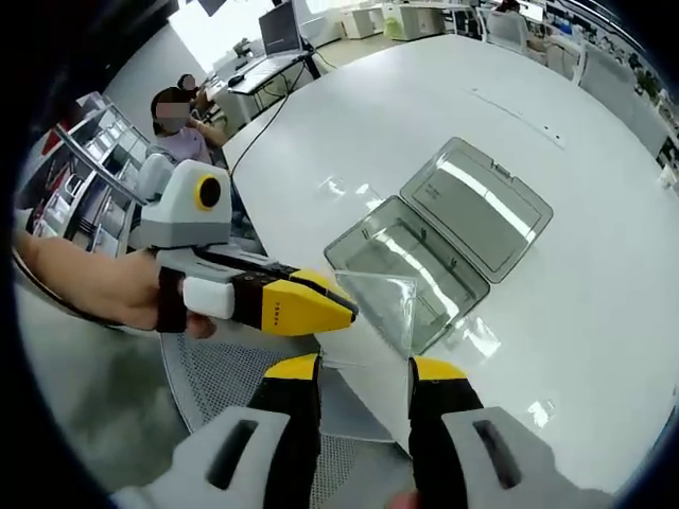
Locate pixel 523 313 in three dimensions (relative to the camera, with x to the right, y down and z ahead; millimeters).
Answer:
(208, 69, 217)

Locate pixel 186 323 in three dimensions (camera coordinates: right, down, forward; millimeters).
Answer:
(-131, 51, 129)

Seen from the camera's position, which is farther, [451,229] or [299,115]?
[299,115]

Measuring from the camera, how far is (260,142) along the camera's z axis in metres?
0.50

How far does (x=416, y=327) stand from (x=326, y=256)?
0.451ft

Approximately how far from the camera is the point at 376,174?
349mm

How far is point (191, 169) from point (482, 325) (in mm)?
319

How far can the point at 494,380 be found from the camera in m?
0.20

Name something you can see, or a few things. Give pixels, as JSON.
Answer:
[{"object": "clear divider", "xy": [384, 299]}, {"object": "person", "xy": [175, 111]}, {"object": "big white round table", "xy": [552, 318]}, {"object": "open clear box", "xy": [398, 255]}, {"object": "grey mesh chair seat", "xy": [213, 371]}]

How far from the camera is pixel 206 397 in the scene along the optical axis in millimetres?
158

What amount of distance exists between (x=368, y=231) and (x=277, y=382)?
9.45 inches

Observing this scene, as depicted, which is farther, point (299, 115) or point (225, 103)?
point (225, 103)

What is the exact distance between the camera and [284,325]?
0.11 meters

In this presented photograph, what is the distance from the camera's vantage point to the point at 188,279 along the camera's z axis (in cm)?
9.7

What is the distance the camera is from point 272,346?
26.9cm

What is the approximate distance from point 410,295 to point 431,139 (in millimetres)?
343

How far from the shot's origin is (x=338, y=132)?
42.0cm

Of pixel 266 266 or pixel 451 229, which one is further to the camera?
pixel 451 229
